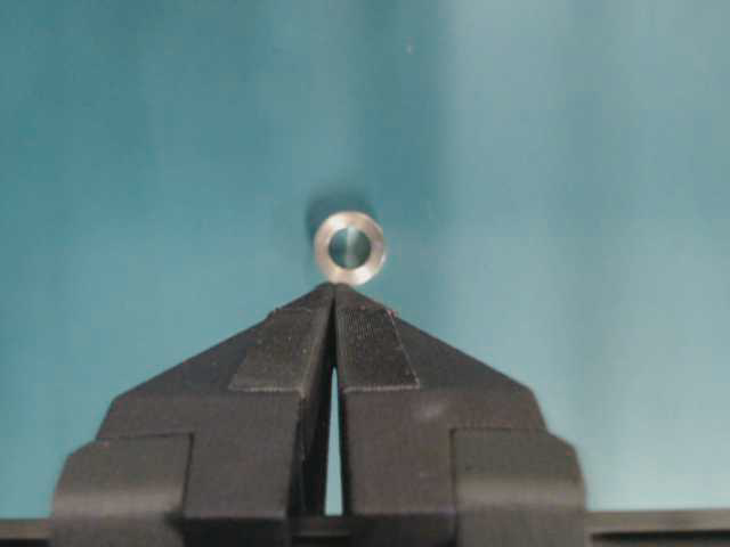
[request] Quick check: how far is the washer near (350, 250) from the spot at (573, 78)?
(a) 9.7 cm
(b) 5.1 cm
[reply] (a) 9.7 cm
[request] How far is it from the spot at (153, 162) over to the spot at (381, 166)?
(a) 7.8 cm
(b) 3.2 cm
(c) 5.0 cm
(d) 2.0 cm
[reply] (a) 7.8 cm
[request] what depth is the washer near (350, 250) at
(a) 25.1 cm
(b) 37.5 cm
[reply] (a) 25.1 cm
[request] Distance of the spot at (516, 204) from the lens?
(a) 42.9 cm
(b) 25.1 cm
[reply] (b) 25.1 cm
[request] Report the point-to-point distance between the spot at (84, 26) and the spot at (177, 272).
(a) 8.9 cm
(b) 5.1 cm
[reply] (a) 8.9 cm
